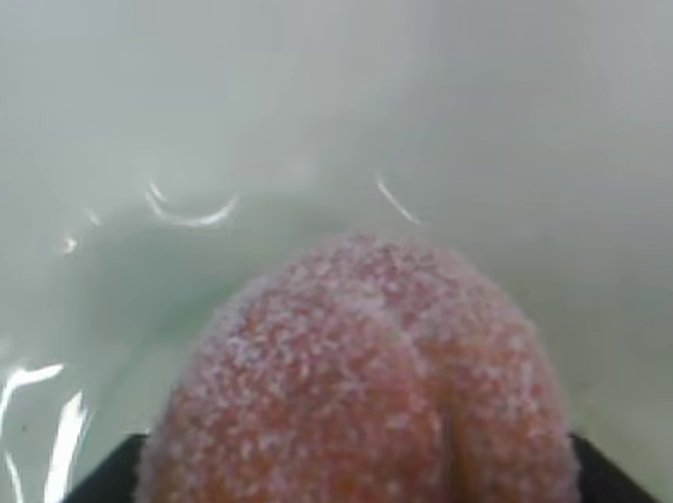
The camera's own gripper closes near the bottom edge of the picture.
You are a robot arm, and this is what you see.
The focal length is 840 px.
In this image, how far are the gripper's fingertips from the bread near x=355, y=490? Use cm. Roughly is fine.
The straight-line distance between the gripper tips and the bread near x=355, y=490 is 4 centimetres.

